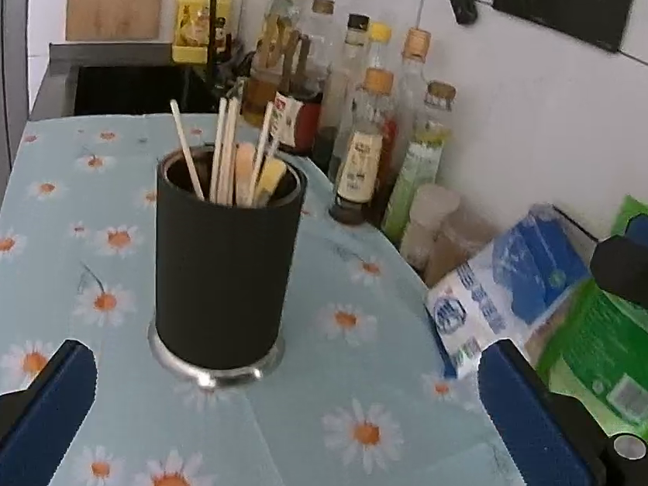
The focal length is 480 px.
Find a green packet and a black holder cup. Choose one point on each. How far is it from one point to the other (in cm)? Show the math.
Green packet: pixel (630, 364), depth: about 30.8 cm
Black holder cup: pixel (221, 259), depth: about 31.4 cm
Difference across the image: about 34.0 cm
Depth difference = 31.4 - 30.8 = 0.6 cm
Distance = sqrt(difference across the image^2 + depth difference^2) = sqrt(34.0^2 + 0.6^2) = 34.0 cm
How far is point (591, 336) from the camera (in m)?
0.345
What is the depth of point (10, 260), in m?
0.448
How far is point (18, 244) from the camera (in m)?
0.474
